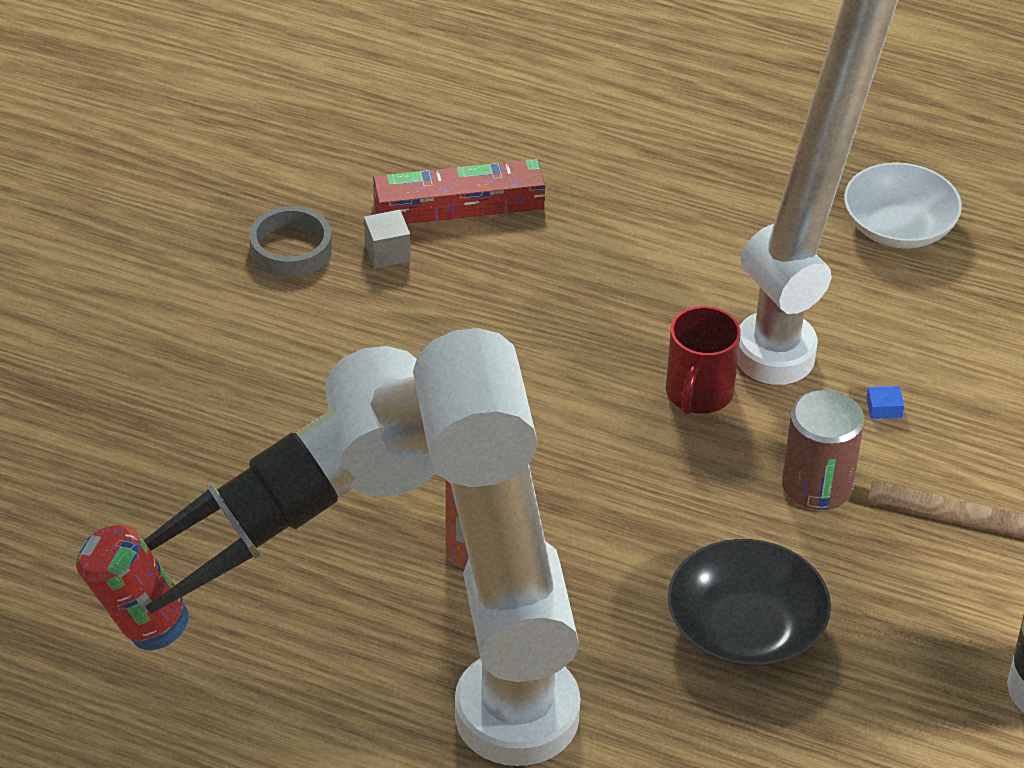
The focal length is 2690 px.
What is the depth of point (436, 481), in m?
2.79
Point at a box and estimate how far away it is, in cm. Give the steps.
Location: (461, 191)
Edge pixels: (374, 201), (544, 183)
Apparent span = √((544 − 374)² + (201 − 183)²) = 171 px
Real span ≈ 19.5 cm
Distance = focal length × real span / apparent span = 2690 × 19.5 / 171 = 306.8 cm
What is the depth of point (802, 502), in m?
2.76
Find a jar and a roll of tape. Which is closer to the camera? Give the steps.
Jar: pixel (131, 586), depth ≈ 230.5 cm
Roll of tape: pixel (293, 262), depth ≈ 298.2 cm
Comparison: 230.5 < 298.2
Answer: jar
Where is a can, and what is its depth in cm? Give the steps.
Location: (822, 450)
Edge pixels: (813, 509), (831, 391)
Apparent span = √((831 − 813)² + (509 − 391)²) = 119 px
Real span ≈ 12.4 cm
Distance = focal length × real span / apparent span = 2690 × 12.4 / 119 = 280.3 cm
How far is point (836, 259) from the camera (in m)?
3.04
